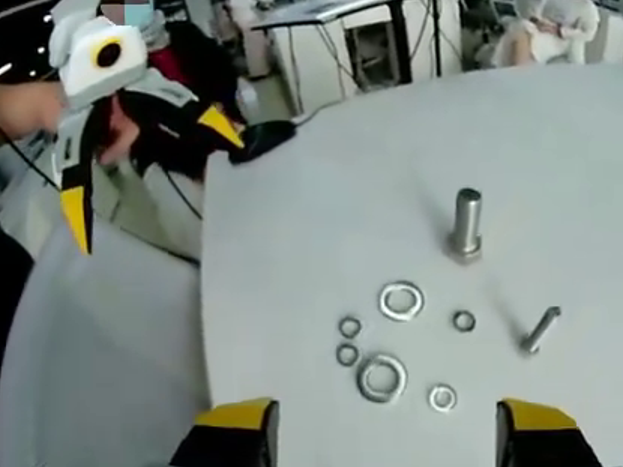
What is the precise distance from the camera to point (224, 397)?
0.23 m

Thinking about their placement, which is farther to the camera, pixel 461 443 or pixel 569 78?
pixel 569 78

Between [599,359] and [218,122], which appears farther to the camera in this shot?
[218,122]

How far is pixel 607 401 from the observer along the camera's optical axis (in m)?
0.13

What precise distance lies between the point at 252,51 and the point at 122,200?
215.2 cm

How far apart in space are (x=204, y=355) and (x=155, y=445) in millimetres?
99

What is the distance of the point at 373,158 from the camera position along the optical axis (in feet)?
1.26

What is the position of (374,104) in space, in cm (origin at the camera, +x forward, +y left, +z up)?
(48.9, -9.6, 21.5)

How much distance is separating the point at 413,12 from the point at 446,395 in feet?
6.47

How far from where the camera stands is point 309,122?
1.642 ft

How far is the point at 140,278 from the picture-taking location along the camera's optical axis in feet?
0.92

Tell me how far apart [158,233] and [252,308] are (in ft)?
5.40

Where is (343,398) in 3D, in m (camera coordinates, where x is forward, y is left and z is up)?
(0.205, -0.019, -0.117)

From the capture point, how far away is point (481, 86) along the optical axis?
46.6 cm

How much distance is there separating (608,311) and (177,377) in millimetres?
385

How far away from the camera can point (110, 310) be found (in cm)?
23.6

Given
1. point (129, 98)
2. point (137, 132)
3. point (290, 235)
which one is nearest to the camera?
point (129, 98)

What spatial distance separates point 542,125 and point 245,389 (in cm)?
49.2

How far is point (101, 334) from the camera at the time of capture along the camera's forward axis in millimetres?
218

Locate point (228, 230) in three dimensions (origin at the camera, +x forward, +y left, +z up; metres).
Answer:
(0.373, 0.099, 0.005)

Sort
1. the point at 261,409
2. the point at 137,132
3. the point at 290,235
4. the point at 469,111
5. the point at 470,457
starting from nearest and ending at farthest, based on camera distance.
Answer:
the point at 261,409
the point at 470,457
the point at 137,132
the point at 290,235
the point at 469,111

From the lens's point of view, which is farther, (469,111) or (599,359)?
(469,111)

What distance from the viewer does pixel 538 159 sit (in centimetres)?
30.8
